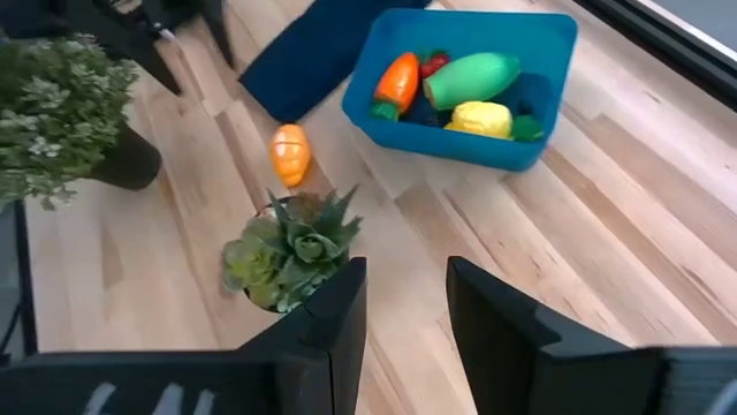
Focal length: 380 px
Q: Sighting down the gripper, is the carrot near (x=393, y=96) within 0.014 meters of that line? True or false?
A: False
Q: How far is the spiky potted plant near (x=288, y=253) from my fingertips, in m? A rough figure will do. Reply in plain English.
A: 0.20 meters in a straight line.
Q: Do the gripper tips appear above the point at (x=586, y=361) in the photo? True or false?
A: True.
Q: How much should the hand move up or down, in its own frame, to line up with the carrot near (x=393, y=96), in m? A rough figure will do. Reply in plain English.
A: The TCP, moving up or down in the tool frame to center on the carrot near (x=393, y=96), needs to go 0.03 meters up.
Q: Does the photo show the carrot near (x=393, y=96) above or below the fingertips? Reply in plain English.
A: In the photo, the carrot near (x=393, y=96) is above the fingertips.
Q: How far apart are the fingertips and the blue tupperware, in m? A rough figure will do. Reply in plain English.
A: The gap is 0.31 meters.
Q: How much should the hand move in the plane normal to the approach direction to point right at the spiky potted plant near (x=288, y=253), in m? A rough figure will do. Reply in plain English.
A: It's 0.08 meters to the left and 0.08 meters down.
